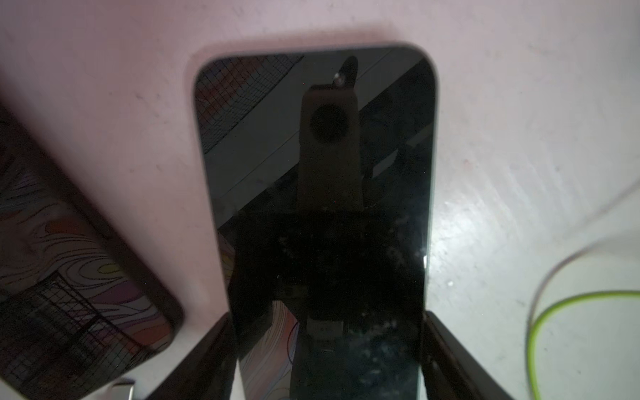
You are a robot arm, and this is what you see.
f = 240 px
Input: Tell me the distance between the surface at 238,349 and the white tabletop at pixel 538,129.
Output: Approximately 130mm.
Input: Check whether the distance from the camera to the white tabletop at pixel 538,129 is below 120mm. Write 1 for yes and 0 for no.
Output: 1
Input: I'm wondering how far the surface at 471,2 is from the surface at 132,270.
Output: ~137mm
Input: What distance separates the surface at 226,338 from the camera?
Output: Around 86mm.
